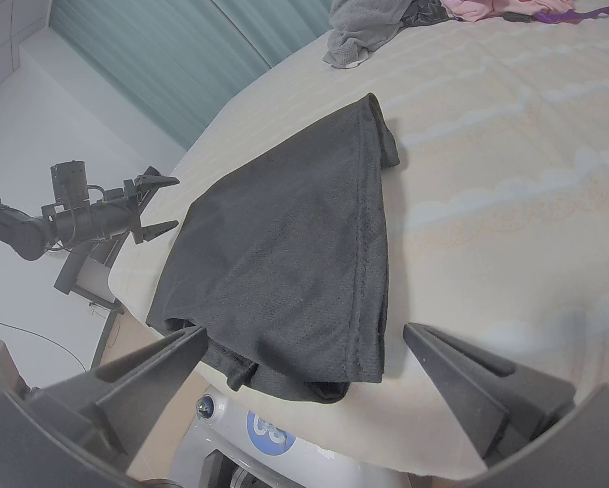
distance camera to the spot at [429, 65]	7.3 in.
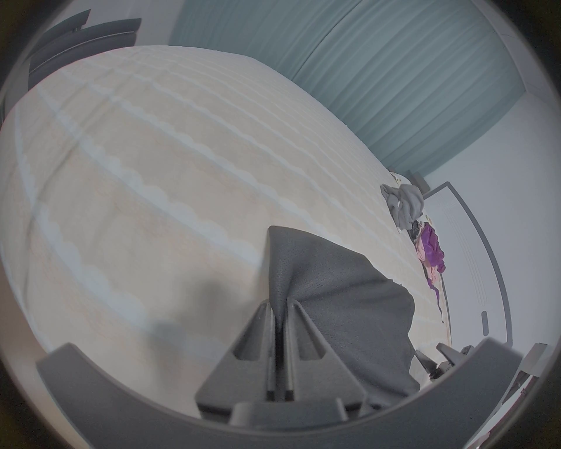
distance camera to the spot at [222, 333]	3.4 in.
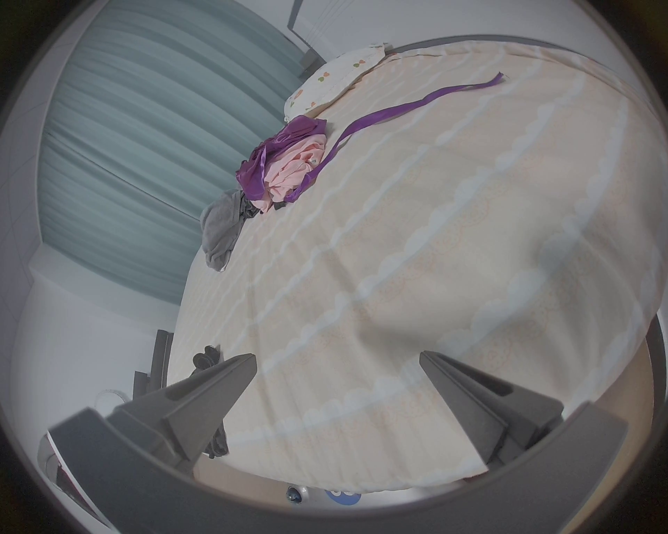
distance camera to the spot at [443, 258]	4.5 in.
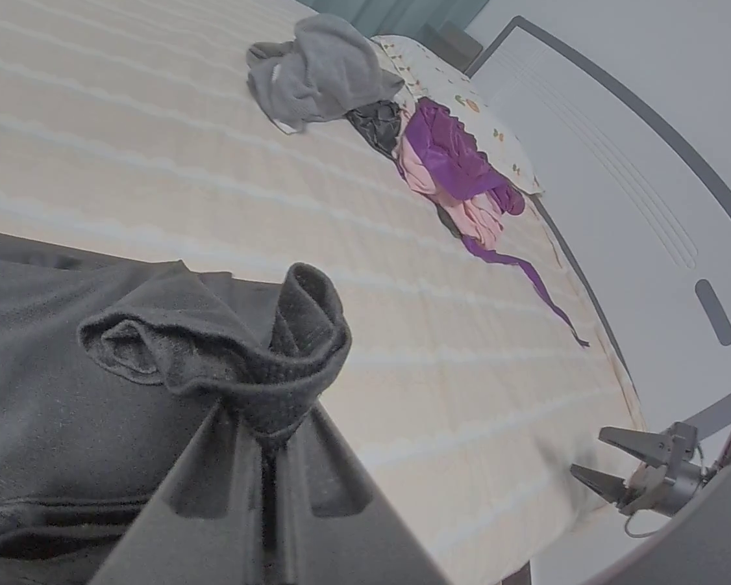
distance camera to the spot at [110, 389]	5.1 in.
